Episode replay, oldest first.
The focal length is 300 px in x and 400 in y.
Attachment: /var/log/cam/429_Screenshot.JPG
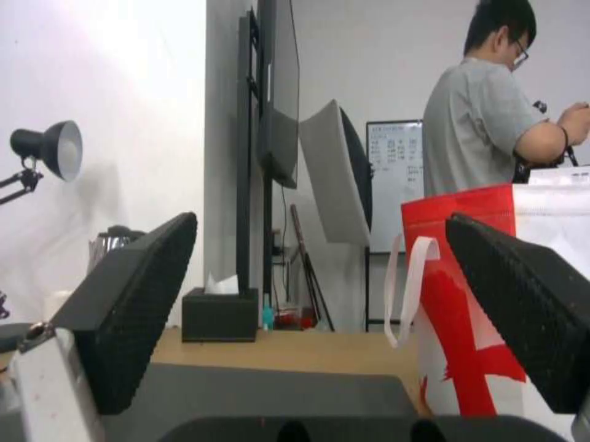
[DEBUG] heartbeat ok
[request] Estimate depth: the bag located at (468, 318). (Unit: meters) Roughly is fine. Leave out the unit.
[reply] 0.35
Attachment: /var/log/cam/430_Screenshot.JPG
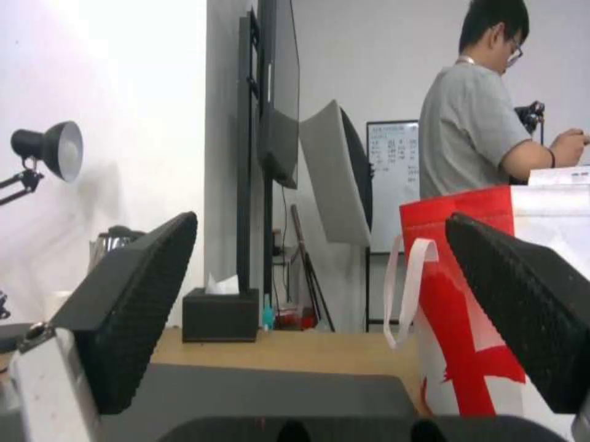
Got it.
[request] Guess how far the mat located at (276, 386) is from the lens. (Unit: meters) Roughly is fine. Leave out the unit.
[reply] 0.61
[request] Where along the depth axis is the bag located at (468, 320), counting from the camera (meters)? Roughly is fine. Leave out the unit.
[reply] 0.35
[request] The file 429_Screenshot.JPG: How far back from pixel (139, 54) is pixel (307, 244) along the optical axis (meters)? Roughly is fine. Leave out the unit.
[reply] 2.37
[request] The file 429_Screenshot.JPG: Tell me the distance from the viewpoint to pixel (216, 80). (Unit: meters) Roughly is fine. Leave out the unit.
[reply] 1.01
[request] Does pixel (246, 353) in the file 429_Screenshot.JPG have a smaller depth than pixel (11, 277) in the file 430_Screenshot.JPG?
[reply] yes
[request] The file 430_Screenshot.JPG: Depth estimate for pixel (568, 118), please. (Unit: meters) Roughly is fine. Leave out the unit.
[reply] 2.83
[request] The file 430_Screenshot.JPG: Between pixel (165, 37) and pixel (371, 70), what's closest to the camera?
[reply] pixel (165, 37)
